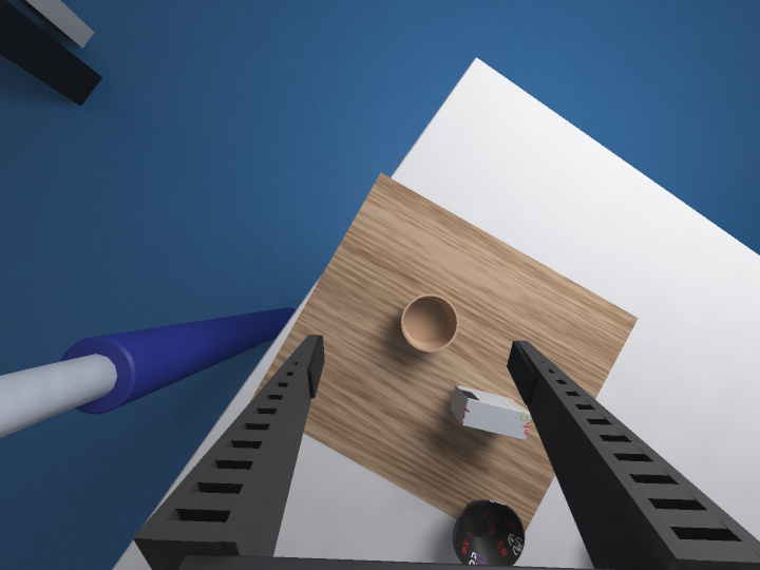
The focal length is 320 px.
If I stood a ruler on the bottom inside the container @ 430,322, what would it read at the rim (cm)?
2.9

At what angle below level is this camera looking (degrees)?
88

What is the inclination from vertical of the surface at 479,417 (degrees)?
90

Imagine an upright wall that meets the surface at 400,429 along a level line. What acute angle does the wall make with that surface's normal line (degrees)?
0

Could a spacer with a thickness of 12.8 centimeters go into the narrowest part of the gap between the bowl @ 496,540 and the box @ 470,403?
No.

